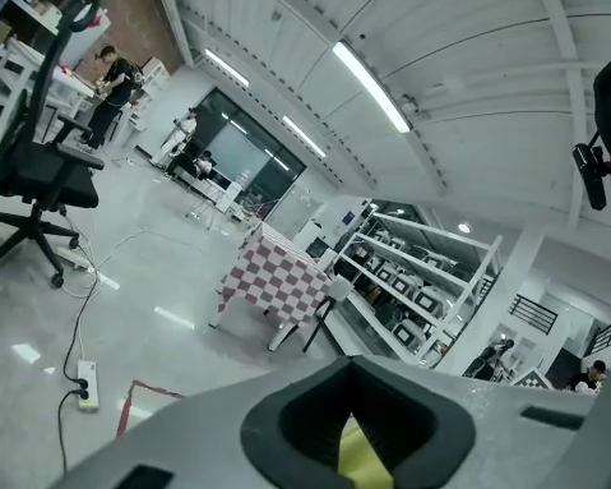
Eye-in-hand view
Of the surface at (x=277, y=129) and the surface at (x=436, y=134), the one farther from the camera is the surface at (x=277, y=129).
The camera sees the surface at (x=454, y=341) at a depth of 145 centimetres.
The surface at (x=440, y=155) has a depth from the camera of 225 centimetres.
Of the surface at (x=404, y=144) and the surface at (x=458, y=281), the lower depth value goes to the surface at (x=458, y=281).
The depth of the surface at (x=365, y=238) is 291 centimetres.
